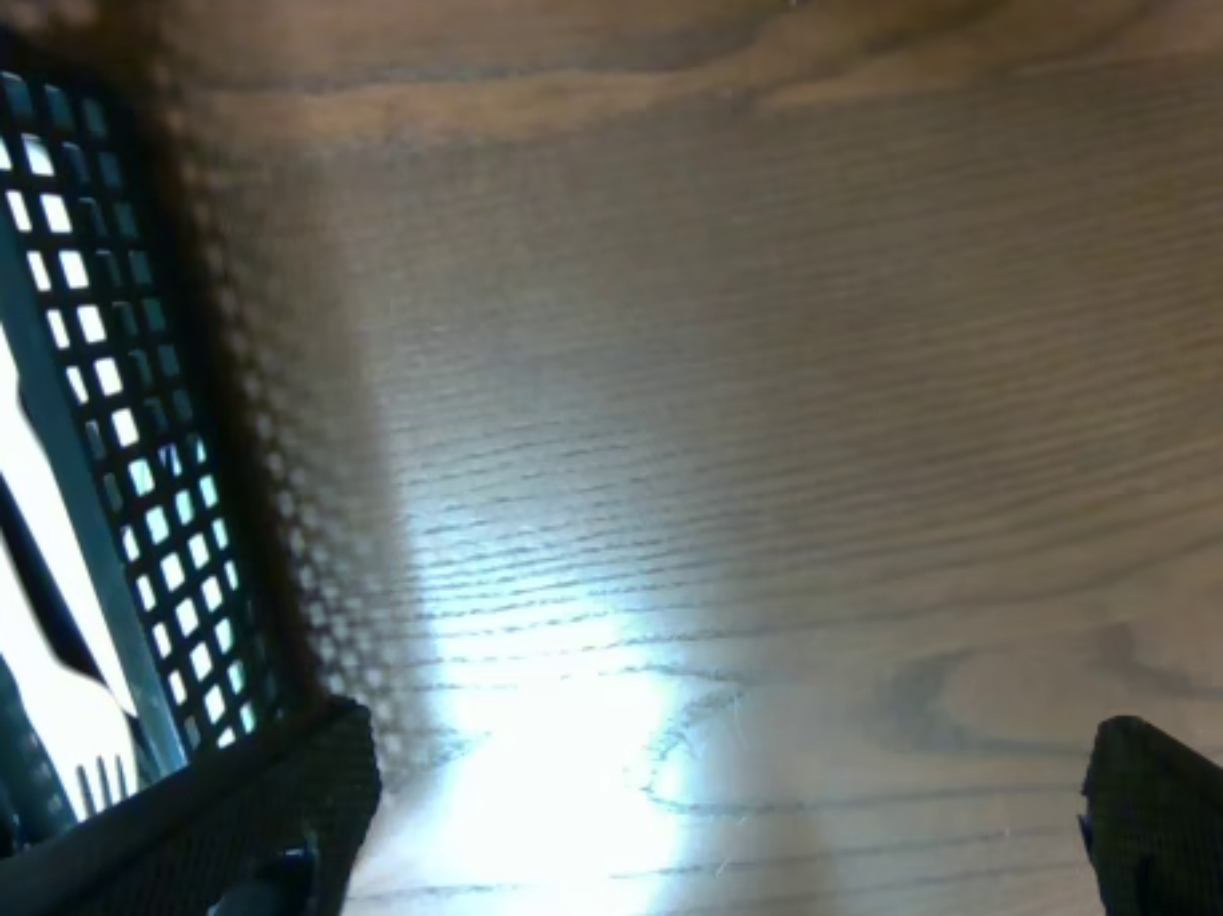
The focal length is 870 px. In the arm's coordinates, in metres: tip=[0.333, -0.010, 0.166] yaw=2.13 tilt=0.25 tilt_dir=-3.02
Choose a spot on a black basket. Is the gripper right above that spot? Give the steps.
Black basket: pixel (12, 153)
Going straight down, the gripper lands at: (664, 457)
Gap right in the picture ≈ -0.134 m
Gap up in the picture ≈ 0.079 m
Picture right, in the arm's axes = (cos(yaw), sin(yaw)) = (cos(2.13), sin(2.13)) = (-0.531, 0.848)
Picture up, in the arm's axes = (-sin(yaw), cos(yaw)) = (-0.848, -0.531)
Move = gap right * picture right + gap up * picture up = -0.134 * (-0.531, 0.848) + 0.079 * (-0.848, -0.531) = (0.004, -0.156) m
Target = tip + move = (0.333, -0.010) + (0.004, -0.156) = (0.337, -0.166) m
Distance to move = sqrt(0.004^2 + (-0.156)^2) = 0.156 m
Lined up (within 0.02 m)? 0.156 >= 0.02, so no
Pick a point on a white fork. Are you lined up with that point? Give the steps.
White fork: pixel (76, 717)
Going straight down, the gripper lands at: (664, 457)
Gap right in the picture ≈ -0.179 m
Gap up in the picture ≈ -0.075 m
Picture right, in the arm's axes = (cos(yaw), sin(yaw)) = (cos(2.13), sin(2.13)) = (-0.531, 0.848)
Picture up, in the arm's axes = (-sin(yaw), cos(yaw)) = (-0.848, -0.531)
Move = gap right * picture right + gap up * picture up = -0.179 * (-0.531, 0.848) + (-0.075) * (-0.848, -0.531) = (0.159, -0.112) m
Target = tip + move = (0.333, -0.010) + (0.159, -0.112) = (0.492, -0.122) m
Distance to move = sqrt(0.159^2 + (-0.112)^2) = 0.194 m
Lined up (within 0.02 m)? 0.194 >= 0.02, so no
